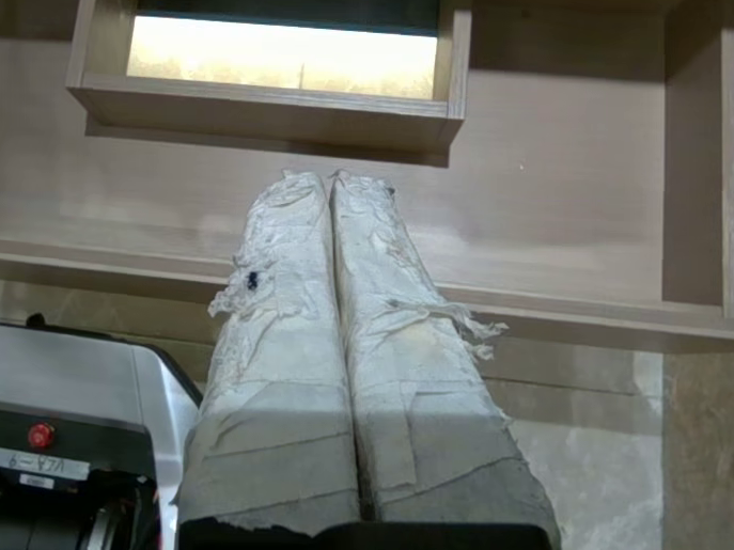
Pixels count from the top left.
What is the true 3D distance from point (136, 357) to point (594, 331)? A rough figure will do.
I'd say 18 inches.
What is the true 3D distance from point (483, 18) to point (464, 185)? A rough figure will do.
I'd say 8 inches.
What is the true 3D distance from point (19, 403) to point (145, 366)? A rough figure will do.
I'd say 6 inches.
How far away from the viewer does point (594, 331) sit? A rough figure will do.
Somewhere near 24 inches.
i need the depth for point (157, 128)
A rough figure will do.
Approximately 30 inches.
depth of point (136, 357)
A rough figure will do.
30 inches.
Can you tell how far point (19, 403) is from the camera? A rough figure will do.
Looks like 29 inches.
